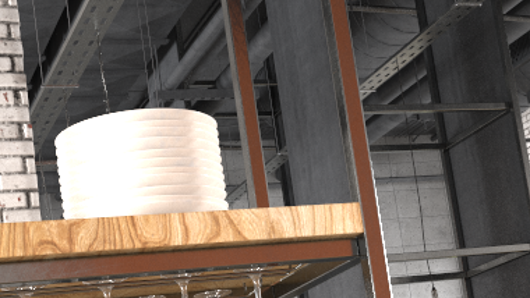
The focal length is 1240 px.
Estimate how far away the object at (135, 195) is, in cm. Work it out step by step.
Edges: (61, 197), (226, 197)
Real size ≈ 34.2 cm
Apparent size = 226 - 61 = 165 px
Distance = focal length · real size / apparent size = 1240 · 34.2 / 165 = 257.0 cm
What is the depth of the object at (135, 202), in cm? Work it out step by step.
Edges: (62, 202), (227, 203)
Real size ≈ 34.2 cm
Apparent size = √((227 - 62)² + (203 - 202)²) = 165 px
Distance = focal length · real size / apparent size = 1240 · 34.2 / 165 = 257.0 cm
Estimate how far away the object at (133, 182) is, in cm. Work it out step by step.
Edges: (60, 186), (224, 178)
Real size ≈ 34.1 cm
Apparent size = √((224 - 60)² + (186 - 178)²) = 164 px
Distance = focal length · real size / apparent size = 1240 · 34.1 / 164 = 257.8 cm
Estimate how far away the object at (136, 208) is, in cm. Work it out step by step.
Edges: (63, 209), (227, 202)
Real size ≈ 34.0 cm
Apparent size = √((227 - 63)² + (209 - 202)²) = 164 px
Distance = focal length · real size / apparent size = 1240 · 34.0 / 164 = 257.1 cm
